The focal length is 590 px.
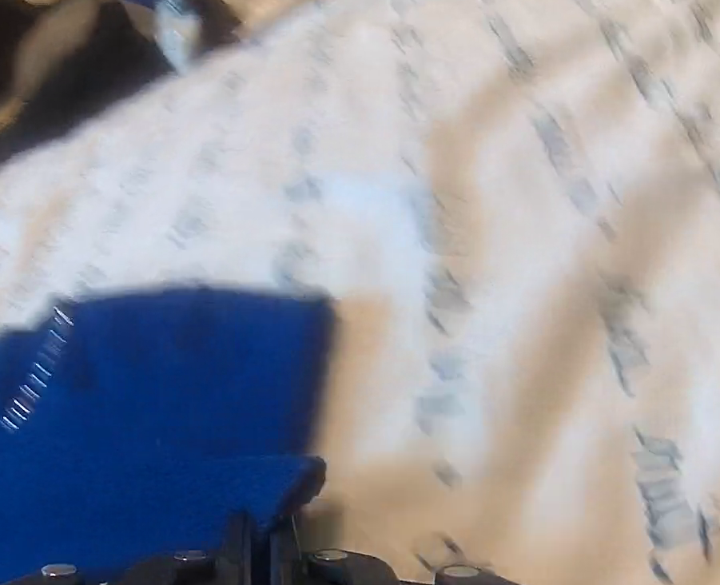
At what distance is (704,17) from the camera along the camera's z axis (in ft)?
0.98

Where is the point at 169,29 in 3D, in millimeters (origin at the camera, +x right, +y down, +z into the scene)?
(-202, -307, 611)

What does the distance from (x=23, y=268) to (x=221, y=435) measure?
261 millimetres

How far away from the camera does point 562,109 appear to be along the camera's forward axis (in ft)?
0.89

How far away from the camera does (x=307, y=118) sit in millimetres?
357

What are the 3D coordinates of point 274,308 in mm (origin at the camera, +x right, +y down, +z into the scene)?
(-34, 6, 234)

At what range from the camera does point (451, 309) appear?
0.21 metres

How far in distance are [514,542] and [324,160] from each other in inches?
8.75

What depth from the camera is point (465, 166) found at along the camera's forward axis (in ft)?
0.86

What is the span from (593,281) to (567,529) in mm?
87

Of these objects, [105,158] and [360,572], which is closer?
[360,572]

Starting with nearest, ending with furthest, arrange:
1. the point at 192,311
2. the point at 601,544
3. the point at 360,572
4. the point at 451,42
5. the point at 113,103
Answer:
1. the point at 360,572
2. the point at 601,544
3. the point at 192,311
4. the point at 451,42
5. the point at 113,103

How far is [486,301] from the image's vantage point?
0.20 meters

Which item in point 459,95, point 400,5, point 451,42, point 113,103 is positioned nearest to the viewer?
point 459,95

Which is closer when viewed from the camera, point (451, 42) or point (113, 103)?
point (451, 42)

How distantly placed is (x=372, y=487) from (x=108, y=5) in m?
0.92

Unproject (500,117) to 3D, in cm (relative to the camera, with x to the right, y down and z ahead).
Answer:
(7.1, -8.7, 28.3)

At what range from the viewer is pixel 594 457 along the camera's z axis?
15.4 centimetres

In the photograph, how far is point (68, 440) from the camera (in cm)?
22.4

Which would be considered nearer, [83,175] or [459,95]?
[459,95]

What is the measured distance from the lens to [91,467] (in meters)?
0.20

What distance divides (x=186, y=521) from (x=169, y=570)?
8.1cm

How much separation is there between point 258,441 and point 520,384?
0.284ft
